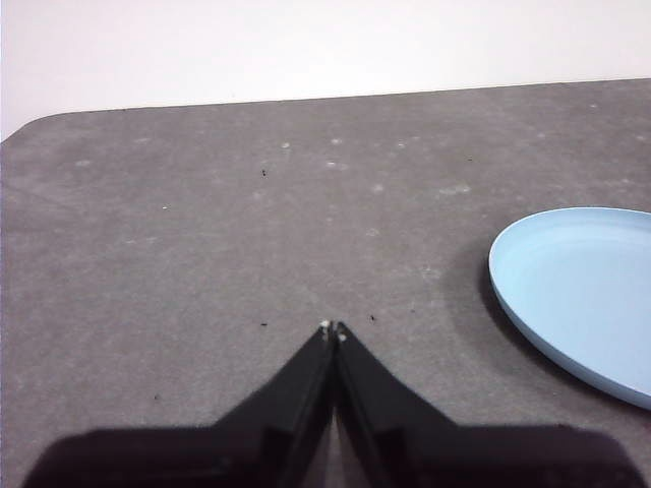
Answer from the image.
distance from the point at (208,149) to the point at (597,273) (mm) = 439
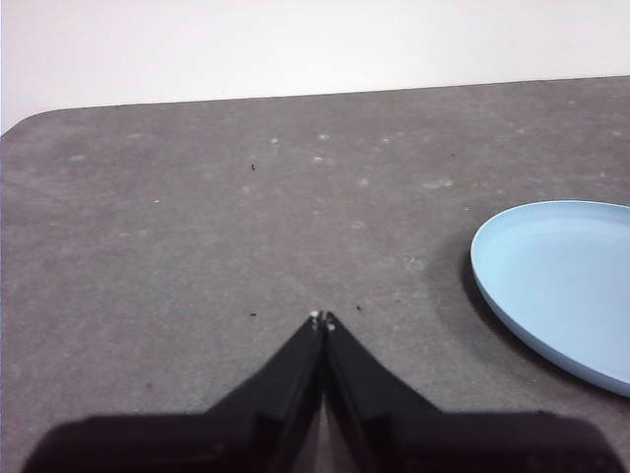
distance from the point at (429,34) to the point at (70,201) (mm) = 588
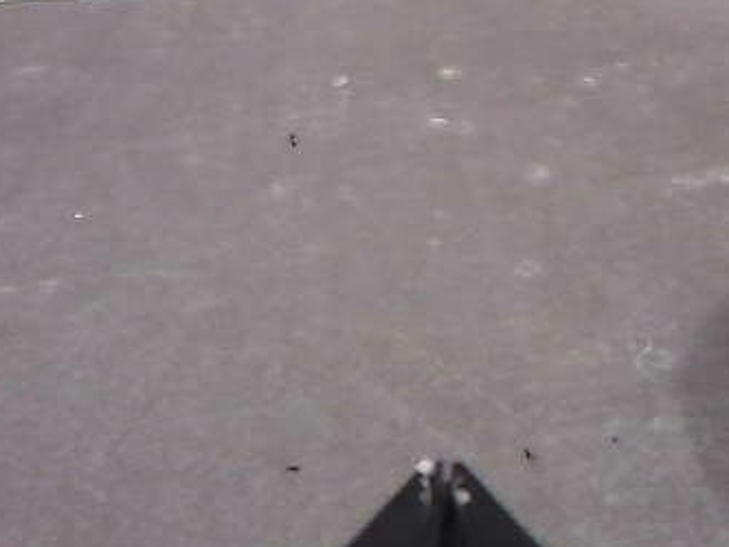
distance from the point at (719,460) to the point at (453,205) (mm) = 188
